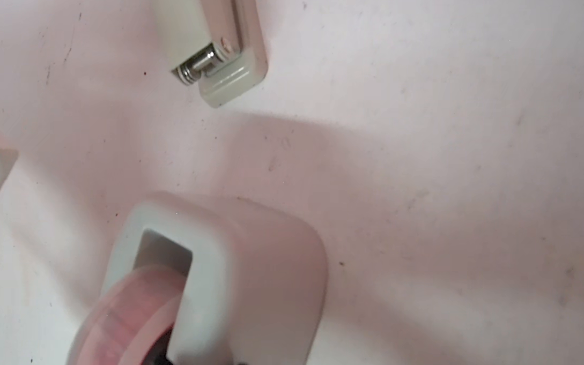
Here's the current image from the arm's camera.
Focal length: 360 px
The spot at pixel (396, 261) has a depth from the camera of 0.121 m.
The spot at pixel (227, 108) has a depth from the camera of 0.163 m.
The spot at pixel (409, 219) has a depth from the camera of 0.121 m.
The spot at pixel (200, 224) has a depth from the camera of 0.107 m.
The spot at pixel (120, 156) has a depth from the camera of 0.194 m.
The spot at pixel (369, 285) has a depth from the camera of 0.123 m.
